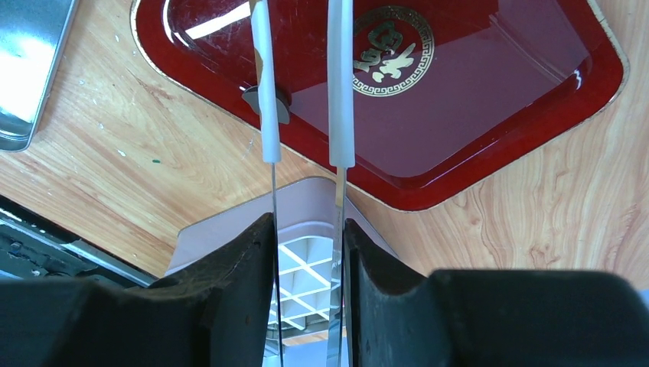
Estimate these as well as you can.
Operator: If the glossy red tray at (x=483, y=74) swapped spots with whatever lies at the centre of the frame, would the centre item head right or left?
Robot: Right.
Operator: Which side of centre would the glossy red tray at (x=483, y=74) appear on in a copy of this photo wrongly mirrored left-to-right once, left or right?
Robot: Left.
